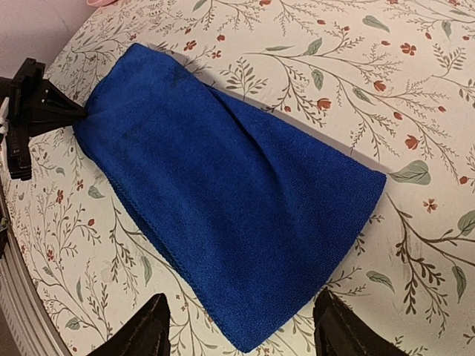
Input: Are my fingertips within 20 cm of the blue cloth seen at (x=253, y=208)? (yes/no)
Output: yes
